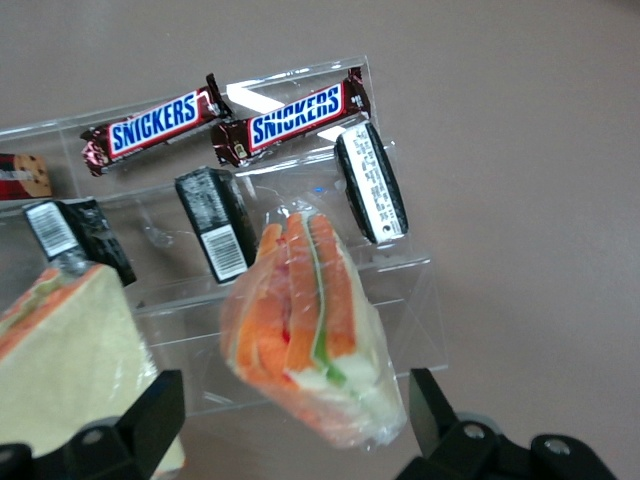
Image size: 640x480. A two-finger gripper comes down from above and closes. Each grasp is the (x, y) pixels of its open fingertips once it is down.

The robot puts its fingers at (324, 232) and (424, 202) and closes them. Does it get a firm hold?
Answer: No

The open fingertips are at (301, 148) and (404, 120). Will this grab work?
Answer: Yes

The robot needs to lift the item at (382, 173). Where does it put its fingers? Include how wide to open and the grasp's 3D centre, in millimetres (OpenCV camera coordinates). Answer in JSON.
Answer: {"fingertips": [[310, 168], [426, 202]], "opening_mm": 84, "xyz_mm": [31, -38, 269]}

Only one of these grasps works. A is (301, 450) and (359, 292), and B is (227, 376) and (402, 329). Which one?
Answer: B

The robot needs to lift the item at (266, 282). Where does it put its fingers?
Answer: [[241, 405], [417, 315]]

